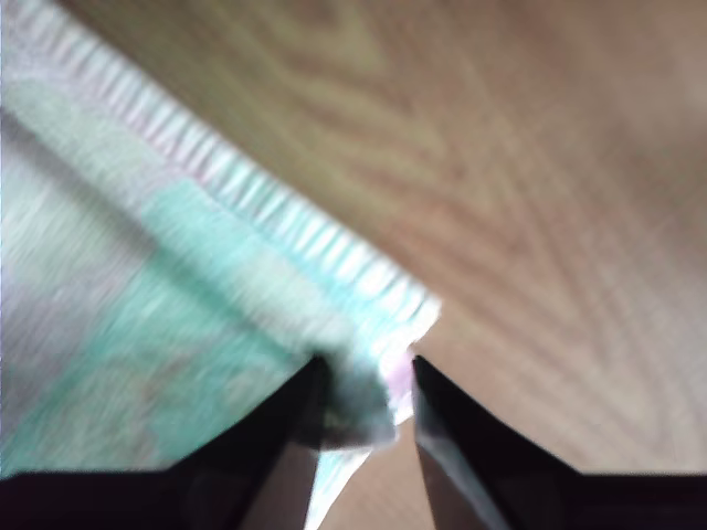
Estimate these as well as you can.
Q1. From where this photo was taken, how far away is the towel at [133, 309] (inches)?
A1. 5.7 inches, roughly.

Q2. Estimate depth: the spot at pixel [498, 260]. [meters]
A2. Maybe 0.160 meters.

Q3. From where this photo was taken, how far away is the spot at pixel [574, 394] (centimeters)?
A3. 16.3 centimeters, roughly.

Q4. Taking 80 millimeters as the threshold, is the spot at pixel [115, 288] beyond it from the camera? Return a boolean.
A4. true

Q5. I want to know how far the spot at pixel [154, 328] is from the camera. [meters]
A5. 0.146 meters, roughly.

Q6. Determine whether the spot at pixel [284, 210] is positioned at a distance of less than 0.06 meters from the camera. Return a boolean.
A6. false

